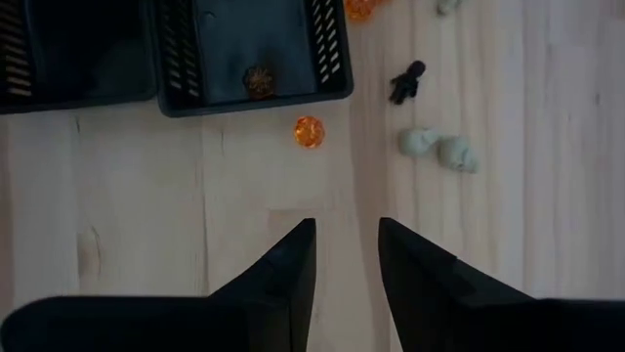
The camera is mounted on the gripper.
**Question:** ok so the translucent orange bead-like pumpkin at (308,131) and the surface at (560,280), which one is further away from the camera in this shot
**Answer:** The surface at (560,280)

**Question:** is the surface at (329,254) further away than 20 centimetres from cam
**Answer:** Yes

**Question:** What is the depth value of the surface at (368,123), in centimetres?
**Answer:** 24.6 centimetres

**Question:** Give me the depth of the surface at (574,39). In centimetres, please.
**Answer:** 26.3 centimetres

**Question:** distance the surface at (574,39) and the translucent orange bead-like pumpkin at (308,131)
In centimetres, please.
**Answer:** 23.8 centimetres

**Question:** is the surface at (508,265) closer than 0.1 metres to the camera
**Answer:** No

